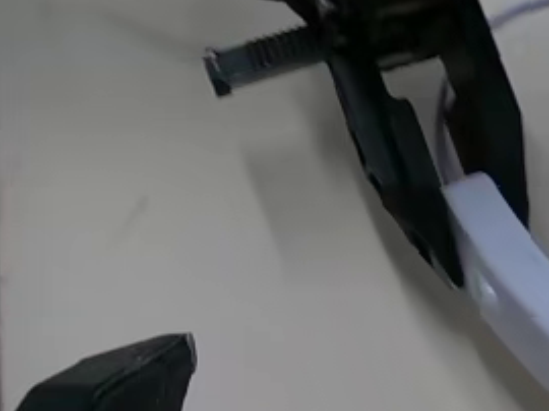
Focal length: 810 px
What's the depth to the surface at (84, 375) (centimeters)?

About 8.2 cm.

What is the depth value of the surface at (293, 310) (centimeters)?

About 24.4 cm.

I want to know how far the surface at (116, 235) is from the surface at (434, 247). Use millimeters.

About 107 mm.

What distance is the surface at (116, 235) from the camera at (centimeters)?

About 27.0 cm.

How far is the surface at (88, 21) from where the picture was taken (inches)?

About 13.4 in.

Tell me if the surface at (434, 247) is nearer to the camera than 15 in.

Yep.

